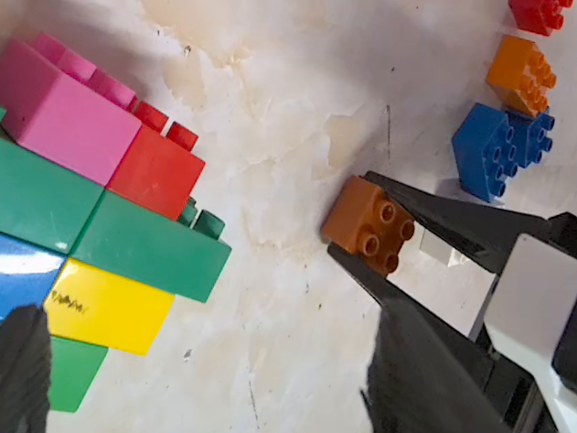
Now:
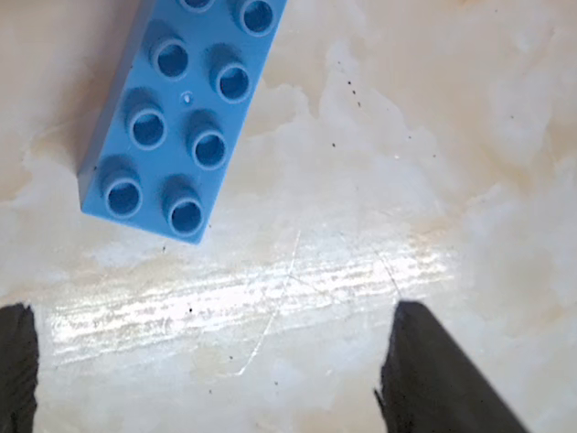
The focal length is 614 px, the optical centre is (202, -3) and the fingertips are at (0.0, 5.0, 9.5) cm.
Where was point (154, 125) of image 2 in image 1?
out of view
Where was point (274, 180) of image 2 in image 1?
out of view
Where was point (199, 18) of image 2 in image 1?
out of view
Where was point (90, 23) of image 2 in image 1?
out of view
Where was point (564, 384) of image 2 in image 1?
[306, 85]
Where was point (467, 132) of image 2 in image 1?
out of view
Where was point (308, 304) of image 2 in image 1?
out of view
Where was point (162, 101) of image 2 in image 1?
out of view
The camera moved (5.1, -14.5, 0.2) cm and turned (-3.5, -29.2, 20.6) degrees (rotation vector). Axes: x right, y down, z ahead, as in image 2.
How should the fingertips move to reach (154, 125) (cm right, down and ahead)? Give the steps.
Same point in image 1: out of view, so can't triangulate
Estimated depth ≈ 14.5 cm
Right of the camera ≈ -1.1 cm
Down from the camera ≈ 2.8 cm
Offset = (right, down, depth) − fingertips = (-1.1, 2.8, 14.5) − (0.0, 5.0, 9.5) = (-1.1, -2.2, 5.0) cm
Between the fingers? no
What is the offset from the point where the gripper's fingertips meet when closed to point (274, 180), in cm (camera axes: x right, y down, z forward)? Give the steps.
Same point in image 1: out of view, so can't triangulate
Estimated depth ≈ 17.6 cm
Right of the camera ≈ 2.1 cm
Down from the camera ≈ 4.9 cm
Offset = (right, down, depth) − fingertips = (2.1, 4.9, 17.6) − (0.0, 5.0, 9.5) = (2.1, -0.1, 8.1) cm
Between the fingers? no
